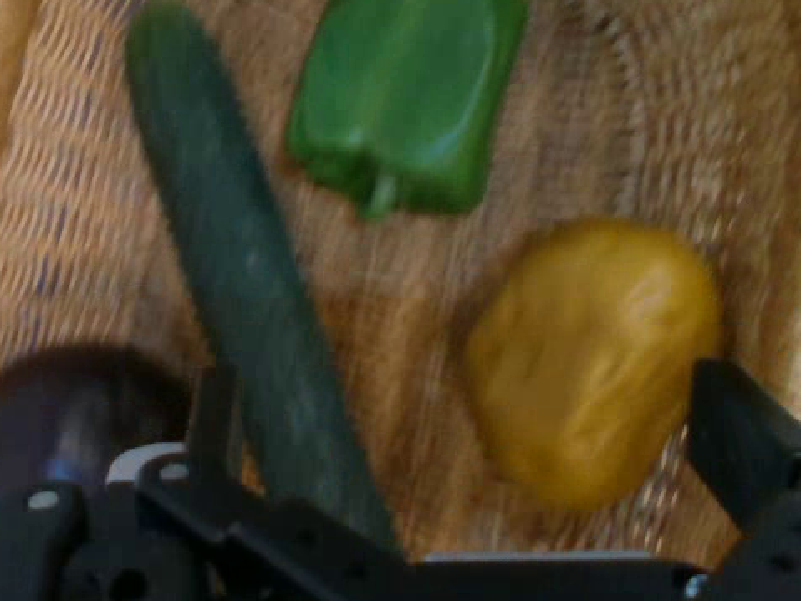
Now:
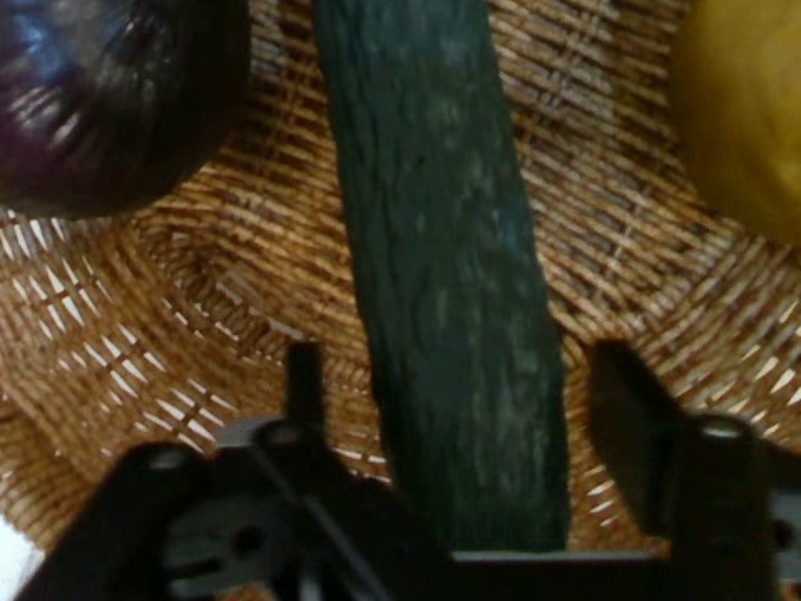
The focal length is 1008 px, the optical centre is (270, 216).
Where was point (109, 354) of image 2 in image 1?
out of view
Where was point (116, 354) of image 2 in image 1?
out of view
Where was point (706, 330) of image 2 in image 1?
hidden
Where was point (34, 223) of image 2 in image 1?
hidden
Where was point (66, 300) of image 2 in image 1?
out of view
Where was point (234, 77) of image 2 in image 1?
hidden
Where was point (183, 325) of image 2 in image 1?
out of view
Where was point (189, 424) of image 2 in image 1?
out of view
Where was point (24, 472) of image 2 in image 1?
out of view
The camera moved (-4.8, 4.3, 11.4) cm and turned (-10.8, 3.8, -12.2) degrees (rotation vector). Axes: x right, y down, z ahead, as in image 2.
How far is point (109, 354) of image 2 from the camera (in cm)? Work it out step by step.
Same point in image 1: out of view, so can't triangulate
Depth by eye ≈ 25.0 cm
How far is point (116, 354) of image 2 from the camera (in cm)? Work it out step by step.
Same point in image 1: out of view, so can't triangulate
Depth by eye ≈ 25.3 cm
